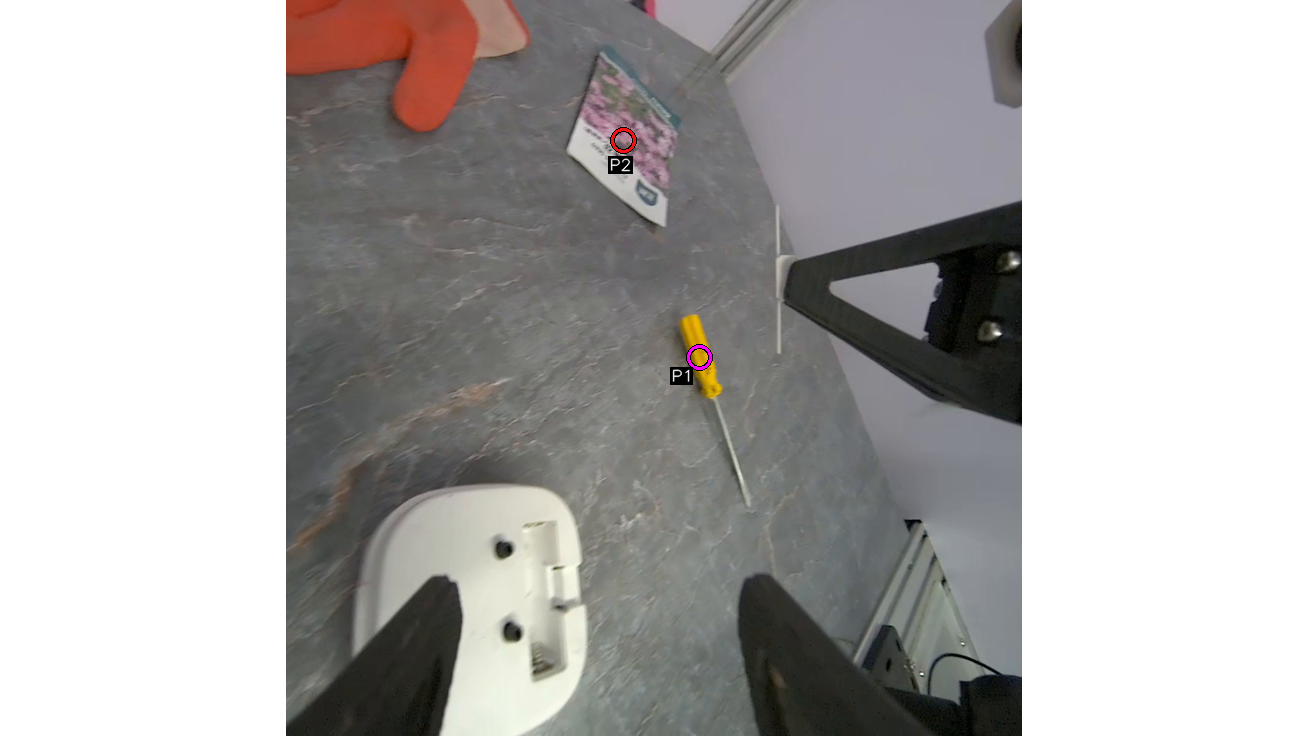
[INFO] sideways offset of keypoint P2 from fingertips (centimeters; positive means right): 2.8
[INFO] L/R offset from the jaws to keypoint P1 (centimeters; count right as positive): 9.0
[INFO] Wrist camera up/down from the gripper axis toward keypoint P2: up
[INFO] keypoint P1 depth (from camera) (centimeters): 34.8
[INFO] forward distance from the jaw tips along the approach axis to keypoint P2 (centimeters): 37.2
